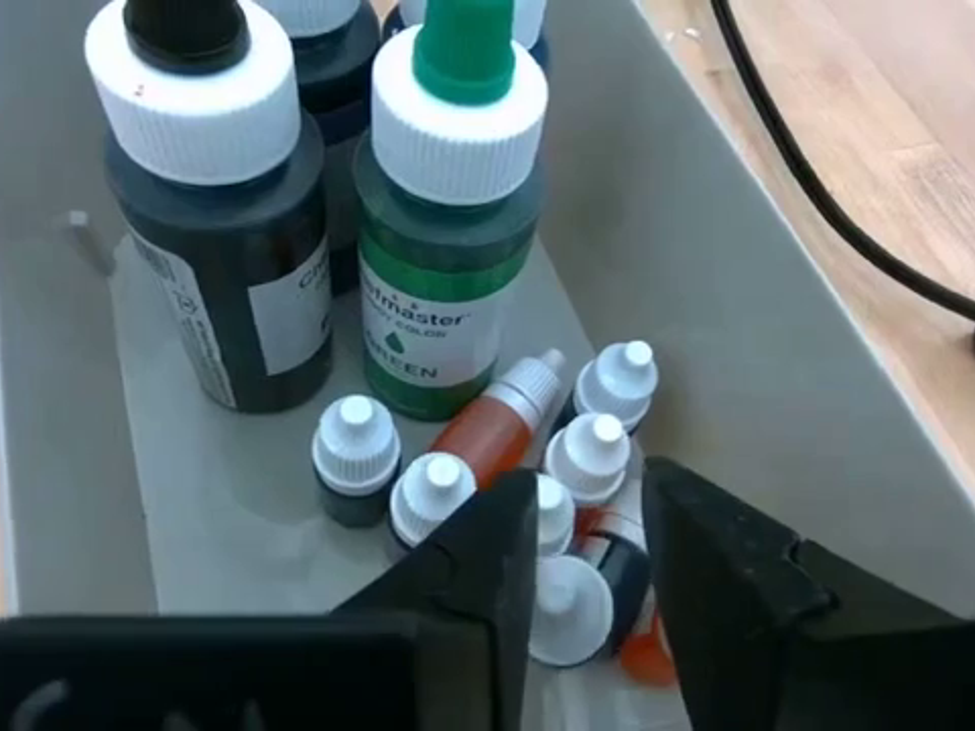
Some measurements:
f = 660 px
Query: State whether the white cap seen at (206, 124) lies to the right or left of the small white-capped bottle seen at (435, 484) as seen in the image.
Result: Left.
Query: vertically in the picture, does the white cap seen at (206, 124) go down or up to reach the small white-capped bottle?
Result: Down.
